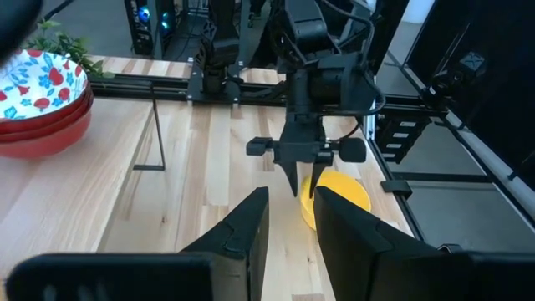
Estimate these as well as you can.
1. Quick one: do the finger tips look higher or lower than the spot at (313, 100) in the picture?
lower
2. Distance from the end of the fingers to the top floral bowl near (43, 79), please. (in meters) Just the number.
0.345
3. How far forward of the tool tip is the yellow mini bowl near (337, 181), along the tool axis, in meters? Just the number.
0.346
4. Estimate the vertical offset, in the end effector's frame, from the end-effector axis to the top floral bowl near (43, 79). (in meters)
up: 0.030
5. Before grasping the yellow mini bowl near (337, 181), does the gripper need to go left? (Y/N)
N
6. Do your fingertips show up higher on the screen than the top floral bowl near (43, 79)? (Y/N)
N
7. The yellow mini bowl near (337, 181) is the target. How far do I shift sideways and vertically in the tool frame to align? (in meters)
right: 0.111 / down: 0.159
